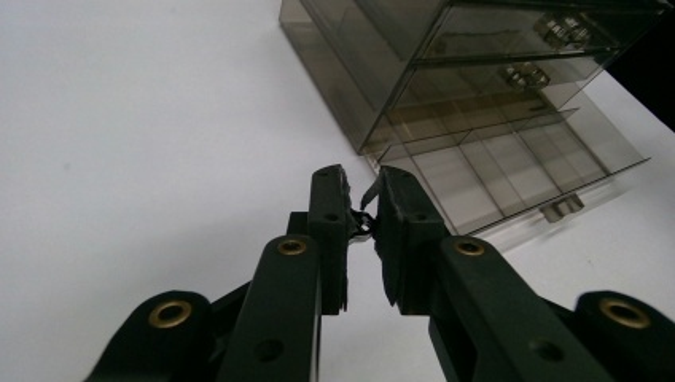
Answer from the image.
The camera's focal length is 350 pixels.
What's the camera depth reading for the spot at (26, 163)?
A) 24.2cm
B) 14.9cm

B)

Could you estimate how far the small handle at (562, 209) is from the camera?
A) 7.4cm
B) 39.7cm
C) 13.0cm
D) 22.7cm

D)

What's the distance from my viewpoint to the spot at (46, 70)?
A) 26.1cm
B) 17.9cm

B)

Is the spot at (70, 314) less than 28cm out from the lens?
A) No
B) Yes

B)

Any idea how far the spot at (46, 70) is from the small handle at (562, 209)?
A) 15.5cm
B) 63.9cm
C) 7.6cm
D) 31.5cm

D)

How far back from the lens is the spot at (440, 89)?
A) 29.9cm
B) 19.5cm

B)

